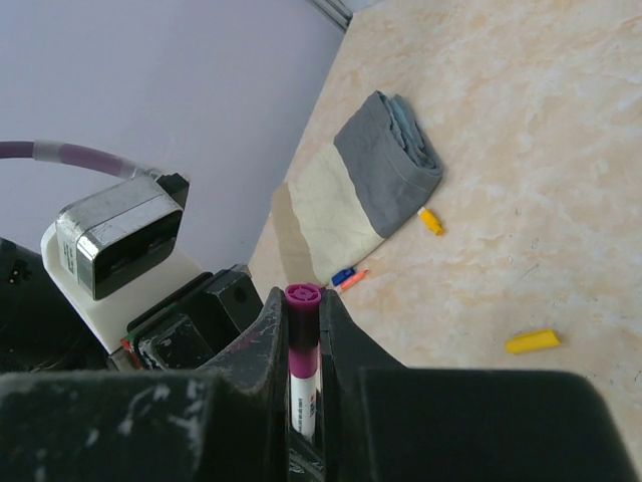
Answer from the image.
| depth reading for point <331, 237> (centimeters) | 54.4 |
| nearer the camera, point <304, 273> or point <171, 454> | point <171, 454> |
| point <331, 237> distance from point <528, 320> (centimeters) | 27.7 |
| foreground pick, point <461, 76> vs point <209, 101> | point <461, 76> |
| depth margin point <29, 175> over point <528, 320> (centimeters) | 27.1 |
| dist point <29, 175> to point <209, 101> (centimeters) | 31.5 |
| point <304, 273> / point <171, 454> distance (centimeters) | 52.7 |
